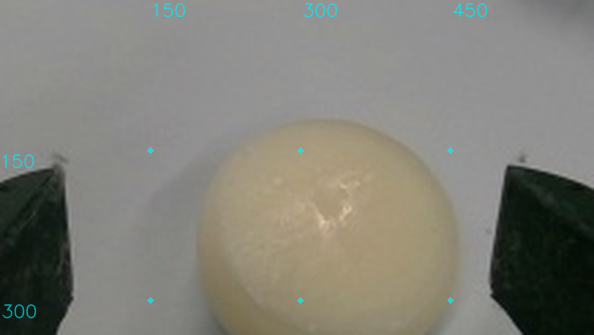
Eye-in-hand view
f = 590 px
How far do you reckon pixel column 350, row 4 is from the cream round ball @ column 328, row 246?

The 3D distance between pixel column 350, row 4 and the cream round ball @ column 328, row 246 comes to 13.1 cm.

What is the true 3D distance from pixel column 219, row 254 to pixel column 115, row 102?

Pixel column 219, row 254 and pixel column 115, row 102 are 8.8 cm apart.

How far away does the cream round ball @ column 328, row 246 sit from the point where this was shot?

The distance between the lens and the cream round ball @ column 328, row 246 is 14.1 cm.

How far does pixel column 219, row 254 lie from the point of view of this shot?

Seen from the camera, pixel column 219, row 254 lies at a depth of 14.0 cm.

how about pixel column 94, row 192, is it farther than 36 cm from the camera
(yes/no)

no

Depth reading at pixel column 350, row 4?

The image puts pixel column 350, row 4 at a depth of 24.2 cm.

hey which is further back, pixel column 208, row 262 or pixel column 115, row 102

As for pixel column 208, row 262 and pixel column 115, row 102, the farther away is pixel column 115, row 102.

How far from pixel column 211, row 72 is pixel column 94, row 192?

The distance separating pixel column 94, row 192 and pixel column 211, row 72 is roughly 6.3 cm.

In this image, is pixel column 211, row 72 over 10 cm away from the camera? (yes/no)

yes

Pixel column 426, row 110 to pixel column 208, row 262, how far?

The actual distance between pixel column 426, row 110 and pixel column 208, row 262 is close to 10.9 cm.

